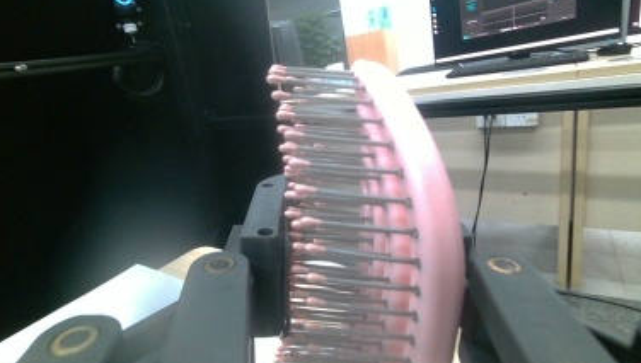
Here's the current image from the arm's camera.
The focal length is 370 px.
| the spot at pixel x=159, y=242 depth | 1.4 m |
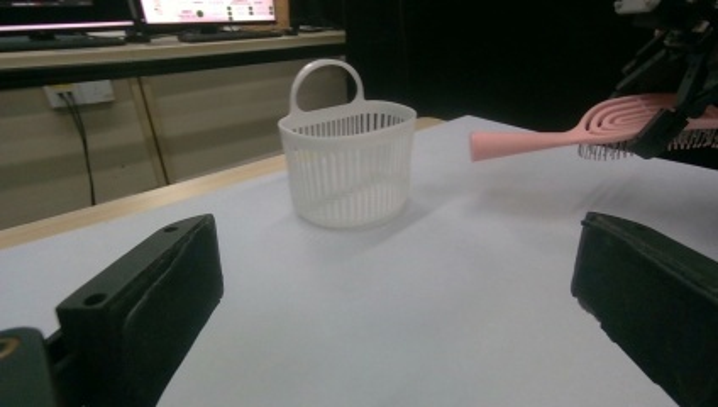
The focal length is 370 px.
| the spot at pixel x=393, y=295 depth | 0.3 m |
